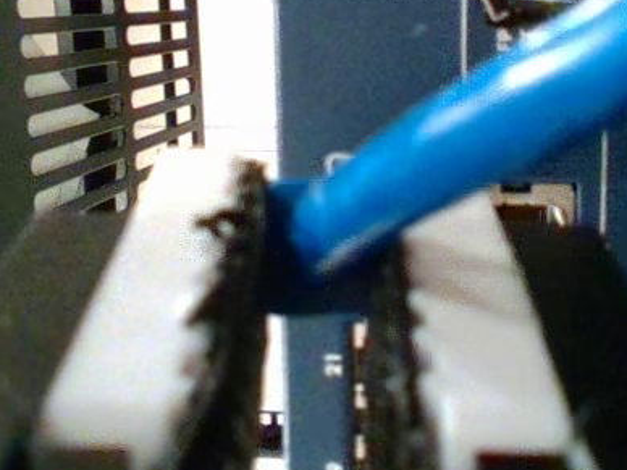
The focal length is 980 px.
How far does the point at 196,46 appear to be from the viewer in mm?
516

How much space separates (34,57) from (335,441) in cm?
26.8

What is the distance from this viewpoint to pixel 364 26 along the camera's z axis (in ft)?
0.357

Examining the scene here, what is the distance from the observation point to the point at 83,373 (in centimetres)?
6.9

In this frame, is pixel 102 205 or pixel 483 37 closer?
pixel 483 37

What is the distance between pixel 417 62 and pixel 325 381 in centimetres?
4.0

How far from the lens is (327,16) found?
11.0 centimetres

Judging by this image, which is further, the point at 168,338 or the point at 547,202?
the point at 547,202

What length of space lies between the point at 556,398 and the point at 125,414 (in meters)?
0.028

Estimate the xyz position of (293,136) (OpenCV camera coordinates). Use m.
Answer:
(-0.002, -0.011, 0.114)

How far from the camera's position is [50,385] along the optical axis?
0.067m

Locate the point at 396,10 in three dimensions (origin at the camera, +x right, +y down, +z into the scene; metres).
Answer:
(0.009, -0.025, 0.108)

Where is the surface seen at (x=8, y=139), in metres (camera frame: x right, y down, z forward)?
(-0.104, -0.033, 0.339)

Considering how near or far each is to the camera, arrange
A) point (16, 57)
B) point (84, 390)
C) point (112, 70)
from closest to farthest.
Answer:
1. point (84, 390)
2. point (16, 57)
3. point (112, 70)

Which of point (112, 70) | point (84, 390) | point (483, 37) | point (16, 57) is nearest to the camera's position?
point (84, 390)

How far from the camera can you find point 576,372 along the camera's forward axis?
0.225 ft

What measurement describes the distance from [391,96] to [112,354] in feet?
0.169

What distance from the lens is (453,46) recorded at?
0.352 ft

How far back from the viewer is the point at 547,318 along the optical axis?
75 millimetres

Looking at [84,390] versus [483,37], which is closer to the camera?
[84,390]

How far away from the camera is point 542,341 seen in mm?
72
